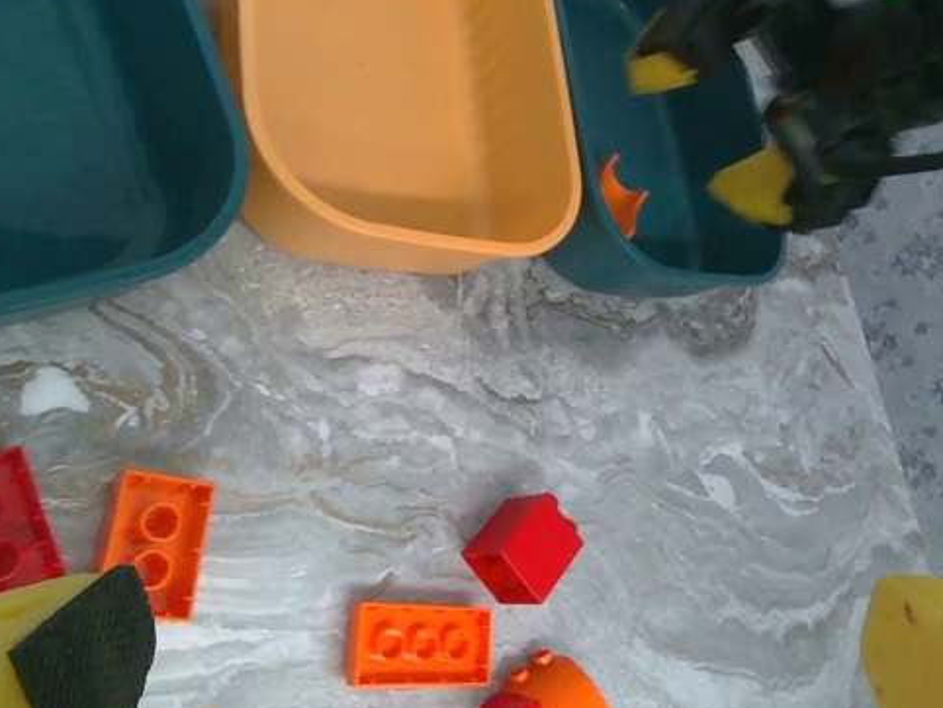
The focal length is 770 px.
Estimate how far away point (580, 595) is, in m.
0.384
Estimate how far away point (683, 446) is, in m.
0.458
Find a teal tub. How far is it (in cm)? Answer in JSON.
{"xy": [49, 55], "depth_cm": 30.2}
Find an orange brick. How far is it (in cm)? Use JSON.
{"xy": [157, 540], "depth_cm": 26.0}
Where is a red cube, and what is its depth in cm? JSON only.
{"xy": [521, 546], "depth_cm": 33.5}
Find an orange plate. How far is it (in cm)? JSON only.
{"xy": [421, 642], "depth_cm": 32.0}
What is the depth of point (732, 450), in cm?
48.5
